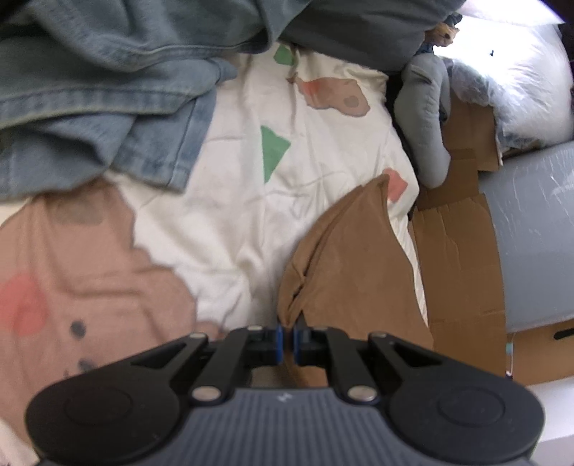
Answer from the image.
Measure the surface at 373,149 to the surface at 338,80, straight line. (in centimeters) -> 11.9 cm.
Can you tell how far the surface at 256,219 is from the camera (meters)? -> 0.212 m.
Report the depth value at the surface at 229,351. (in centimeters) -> 8.1 cm.
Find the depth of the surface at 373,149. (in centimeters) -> 36.0 cm.
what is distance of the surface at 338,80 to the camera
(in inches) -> 12.9 in.
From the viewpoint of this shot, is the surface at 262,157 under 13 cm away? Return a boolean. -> False
